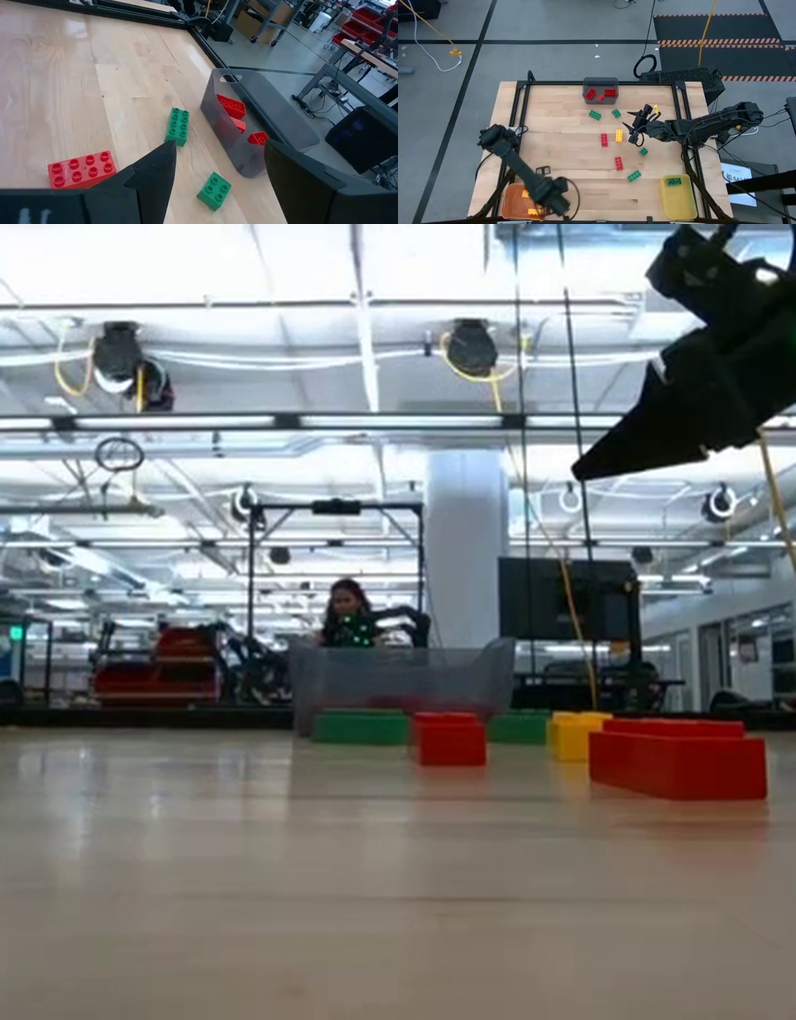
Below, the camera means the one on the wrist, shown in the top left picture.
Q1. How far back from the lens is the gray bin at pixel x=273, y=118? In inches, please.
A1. The gray bin at pixel x=273, y=118 sits about 16.0 inches away.

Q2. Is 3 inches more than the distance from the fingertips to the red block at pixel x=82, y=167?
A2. no

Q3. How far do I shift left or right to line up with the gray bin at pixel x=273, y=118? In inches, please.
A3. About 5.4 inches to the right, I think.

